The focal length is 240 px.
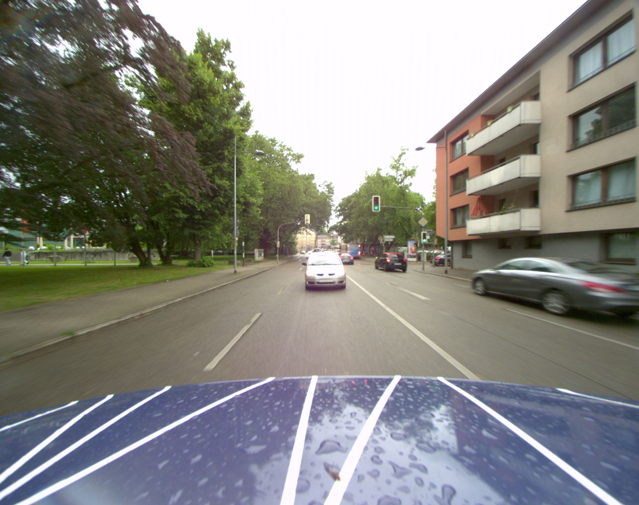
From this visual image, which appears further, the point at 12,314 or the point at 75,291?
the point at 75,291

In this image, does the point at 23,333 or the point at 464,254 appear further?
the point at 464,254

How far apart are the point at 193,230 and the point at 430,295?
61.0 feet

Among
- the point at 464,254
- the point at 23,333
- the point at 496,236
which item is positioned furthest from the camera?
the point at 464,254

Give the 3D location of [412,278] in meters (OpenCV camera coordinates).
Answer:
(5.72, 1.61, 15.28)

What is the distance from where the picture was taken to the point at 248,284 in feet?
44.4

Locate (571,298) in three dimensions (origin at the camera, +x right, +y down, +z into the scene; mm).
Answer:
(5779, 1045, 5730)

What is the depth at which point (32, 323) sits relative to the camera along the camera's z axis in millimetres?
5699

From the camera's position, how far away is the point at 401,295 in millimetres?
9052

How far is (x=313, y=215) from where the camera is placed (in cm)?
3872

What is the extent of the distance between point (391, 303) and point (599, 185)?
1112 centimetres

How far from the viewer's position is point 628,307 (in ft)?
15.7

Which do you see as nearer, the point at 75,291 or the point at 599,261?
the point at 75,291

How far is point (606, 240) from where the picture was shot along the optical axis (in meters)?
10.7

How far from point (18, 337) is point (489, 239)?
21.1 m

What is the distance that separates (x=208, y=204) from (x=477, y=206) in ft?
65.4

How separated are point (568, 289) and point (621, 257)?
8.08m

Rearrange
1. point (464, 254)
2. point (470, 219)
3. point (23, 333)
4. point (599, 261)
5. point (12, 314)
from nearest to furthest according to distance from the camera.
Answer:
point (23, 333)
point (12, 314)
point (599, 261)
point (470, 219)
point (464, 254)

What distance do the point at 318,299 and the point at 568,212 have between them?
12.5 m

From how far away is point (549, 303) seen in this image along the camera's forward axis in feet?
20.2

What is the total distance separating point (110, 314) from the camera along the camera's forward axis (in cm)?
671

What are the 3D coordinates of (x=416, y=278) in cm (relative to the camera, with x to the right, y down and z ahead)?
(594, 162, 1514)

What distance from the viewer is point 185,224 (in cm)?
1931
